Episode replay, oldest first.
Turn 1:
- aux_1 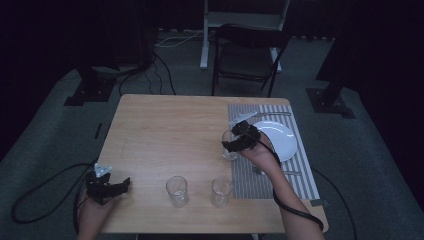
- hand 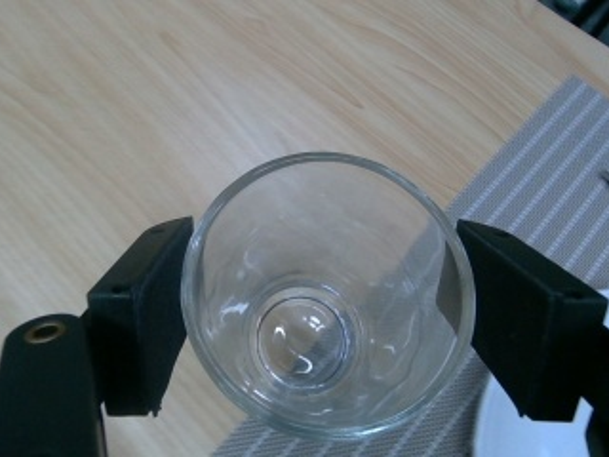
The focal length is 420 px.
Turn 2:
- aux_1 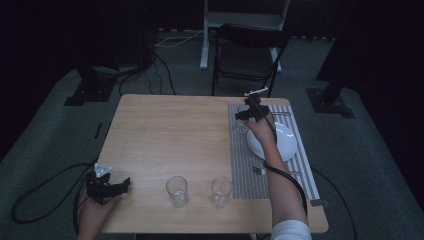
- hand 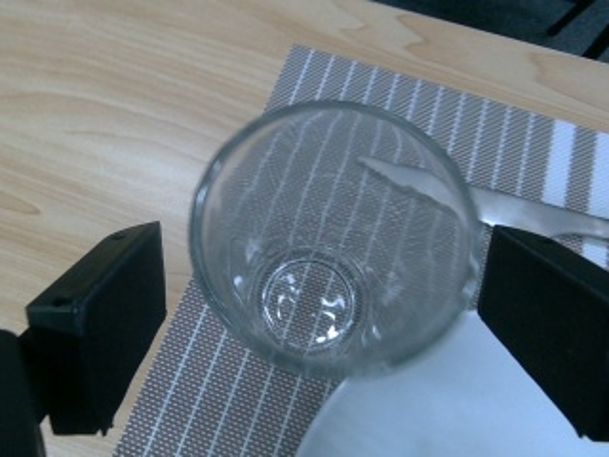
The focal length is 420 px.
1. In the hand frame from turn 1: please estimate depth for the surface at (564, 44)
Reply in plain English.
333 millimetres from the camera.
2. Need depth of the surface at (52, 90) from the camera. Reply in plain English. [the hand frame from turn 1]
266 millimetres.
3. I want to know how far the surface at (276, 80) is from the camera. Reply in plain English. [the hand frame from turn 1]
It's roughly 289 millimetres from the lens.
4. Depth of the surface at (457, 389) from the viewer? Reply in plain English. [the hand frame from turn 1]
Roughly 225 millimetres.
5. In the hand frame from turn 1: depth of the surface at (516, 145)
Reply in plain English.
Maybe 290 millimetres.
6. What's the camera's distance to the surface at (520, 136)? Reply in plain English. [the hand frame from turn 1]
The depth is 293 millimetres.
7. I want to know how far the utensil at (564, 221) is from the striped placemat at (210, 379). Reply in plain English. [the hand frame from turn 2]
The distance is about 185 millimetres.
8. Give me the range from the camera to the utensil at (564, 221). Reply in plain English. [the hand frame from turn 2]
Roughly 209 millimetres.
